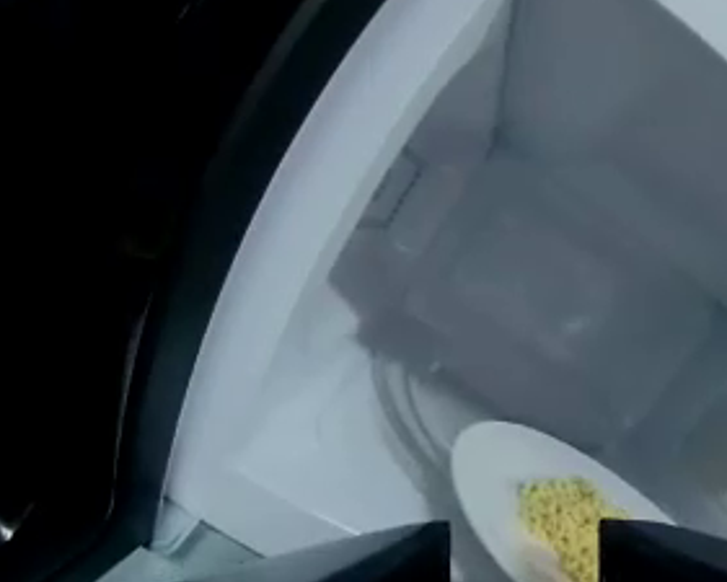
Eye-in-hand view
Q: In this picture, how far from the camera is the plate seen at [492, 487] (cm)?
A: 14.2 cm or so.
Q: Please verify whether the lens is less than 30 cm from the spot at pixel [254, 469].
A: yes
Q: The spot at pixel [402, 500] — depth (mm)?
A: 147 mm from the camera.
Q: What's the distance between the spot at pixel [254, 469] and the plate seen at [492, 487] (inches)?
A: That's roughly 3.6 in.
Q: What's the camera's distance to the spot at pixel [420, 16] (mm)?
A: That's 84 mm.
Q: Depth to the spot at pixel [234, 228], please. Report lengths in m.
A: It's about 0.093 m away.
